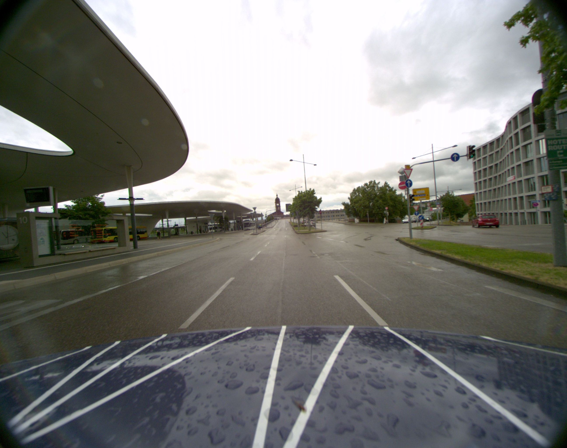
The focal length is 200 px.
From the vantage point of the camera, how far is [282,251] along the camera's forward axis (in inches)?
487

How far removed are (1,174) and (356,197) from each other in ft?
205

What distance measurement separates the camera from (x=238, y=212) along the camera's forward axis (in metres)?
76.7

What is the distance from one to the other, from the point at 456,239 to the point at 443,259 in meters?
8.87

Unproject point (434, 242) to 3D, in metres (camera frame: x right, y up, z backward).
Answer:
(9.17, -0.99, -12.19)

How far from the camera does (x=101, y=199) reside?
39204 mm

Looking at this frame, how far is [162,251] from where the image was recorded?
13776 millimetres

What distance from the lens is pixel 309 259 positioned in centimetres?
943

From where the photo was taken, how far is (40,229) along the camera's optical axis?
9637 millimetres

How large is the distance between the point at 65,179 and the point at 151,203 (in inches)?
945

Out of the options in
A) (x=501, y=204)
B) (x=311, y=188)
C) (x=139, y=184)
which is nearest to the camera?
(x=139, y=184)

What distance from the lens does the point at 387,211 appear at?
5353 centimetres

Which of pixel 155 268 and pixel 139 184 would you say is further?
pixel 139 184

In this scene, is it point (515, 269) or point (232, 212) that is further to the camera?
point (232, 212)

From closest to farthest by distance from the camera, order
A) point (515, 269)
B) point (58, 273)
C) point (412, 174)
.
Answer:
1. point (515, 269)
2. point (58, 273)
3. point (412, 174)

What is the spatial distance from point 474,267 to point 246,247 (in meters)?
12.6

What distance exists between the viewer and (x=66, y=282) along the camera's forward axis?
6.78m

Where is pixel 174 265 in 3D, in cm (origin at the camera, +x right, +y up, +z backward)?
(-502, -179, -908)

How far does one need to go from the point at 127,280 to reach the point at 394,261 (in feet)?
32.6

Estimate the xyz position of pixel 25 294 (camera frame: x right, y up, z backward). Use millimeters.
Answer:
(-7293, -1924, -5607)

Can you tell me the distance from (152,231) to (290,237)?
223ft

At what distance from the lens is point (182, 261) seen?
32.7 ft

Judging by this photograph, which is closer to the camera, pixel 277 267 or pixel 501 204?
pixel 277 267
